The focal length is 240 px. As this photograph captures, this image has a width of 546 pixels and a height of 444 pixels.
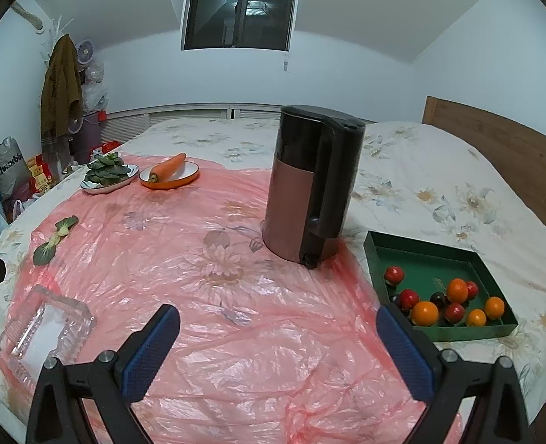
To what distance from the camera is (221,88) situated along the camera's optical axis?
1.771m

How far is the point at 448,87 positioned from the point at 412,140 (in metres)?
1.024

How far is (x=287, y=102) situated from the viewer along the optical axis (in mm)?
1861

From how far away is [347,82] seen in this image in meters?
1.733

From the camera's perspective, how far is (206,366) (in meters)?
0.190

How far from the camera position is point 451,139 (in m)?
0.810

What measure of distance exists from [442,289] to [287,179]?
0.338 metres

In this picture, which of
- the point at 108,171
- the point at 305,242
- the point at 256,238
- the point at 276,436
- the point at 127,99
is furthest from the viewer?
the point at 127,99

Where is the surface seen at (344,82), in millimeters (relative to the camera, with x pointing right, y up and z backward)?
(616, 1237, -1733)

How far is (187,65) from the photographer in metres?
1.620

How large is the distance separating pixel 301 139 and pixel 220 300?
0.763ft

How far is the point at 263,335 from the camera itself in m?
0.232

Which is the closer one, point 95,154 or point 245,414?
point 245,414

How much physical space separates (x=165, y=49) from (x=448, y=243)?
2.352 meters

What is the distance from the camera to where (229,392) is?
0.171 meters

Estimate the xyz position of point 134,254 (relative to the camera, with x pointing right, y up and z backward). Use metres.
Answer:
(-0.227, -0.050, -0.333)

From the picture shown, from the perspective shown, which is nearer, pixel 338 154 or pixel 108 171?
pixel 338 154

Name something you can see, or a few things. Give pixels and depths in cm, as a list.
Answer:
- green tray (433, 259): 40.4 cm
